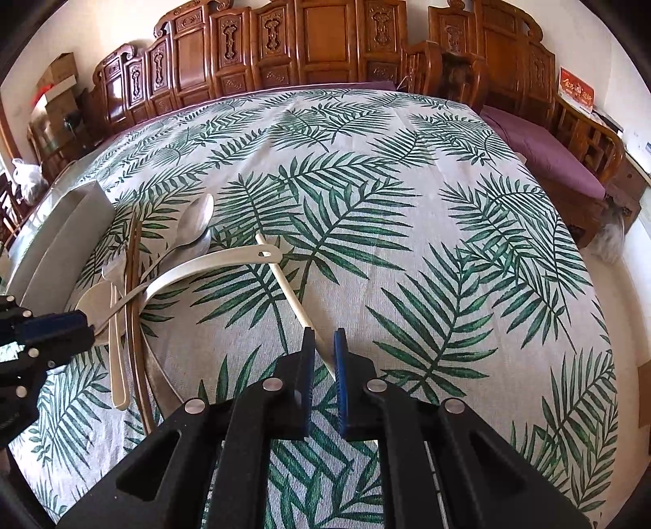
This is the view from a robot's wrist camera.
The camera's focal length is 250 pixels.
the camera and the point at (455, 329) less than 0.07 meters apart? Answer yes or no. Answer: no
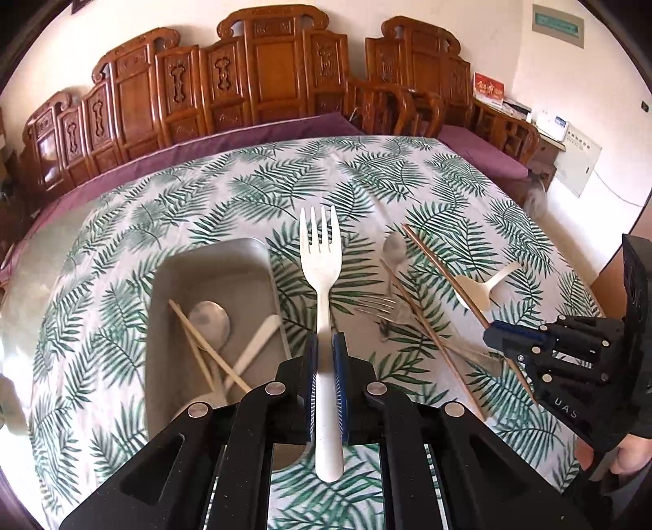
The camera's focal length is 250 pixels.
the camera and the point at (371, 269) less than 0.6 meters apart? Answer yes or no. Answer: yes
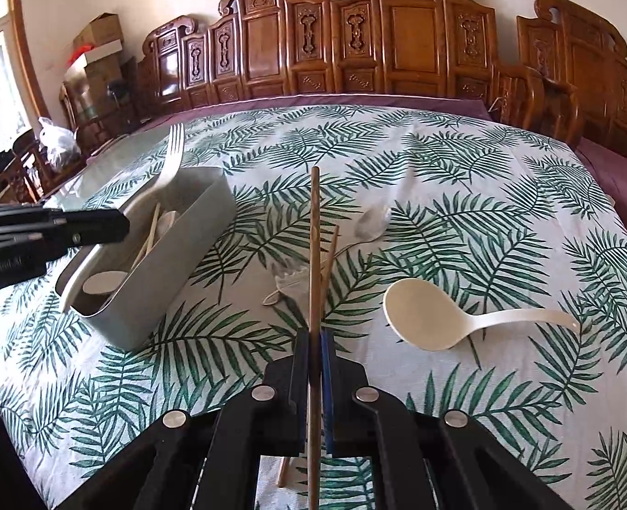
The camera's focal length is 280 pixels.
the camera and the point at (260, 423) less than 0.04 meters apart? Answer yes or no. Answer: no
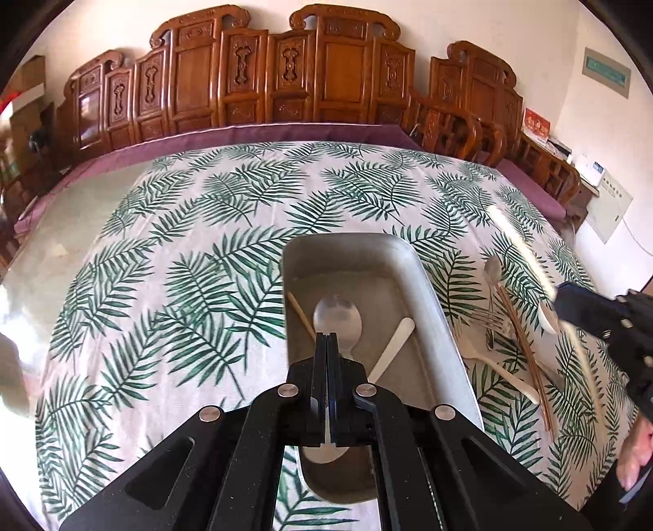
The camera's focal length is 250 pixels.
the camera and the point at (142, 398) less than 0.06 meters apart? Answer yes or no. Answer: no
